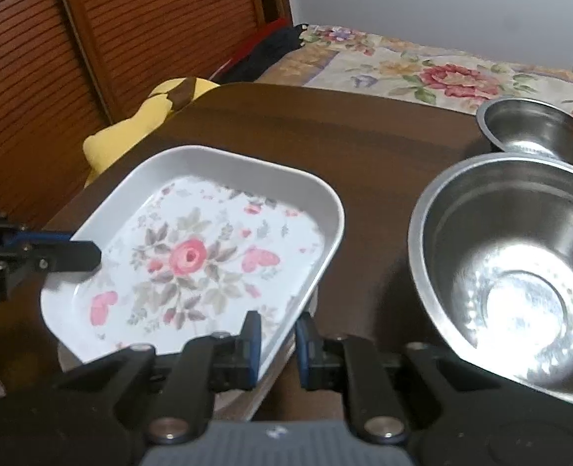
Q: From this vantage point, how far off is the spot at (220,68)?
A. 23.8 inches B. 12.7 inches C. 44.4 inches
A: C
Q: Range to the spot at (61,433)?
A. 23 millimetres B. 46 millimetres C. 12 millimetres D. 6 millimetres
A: B
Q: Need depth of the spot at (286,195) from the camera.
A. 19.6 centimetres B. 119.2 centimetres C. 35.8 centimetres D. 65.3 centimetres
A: A
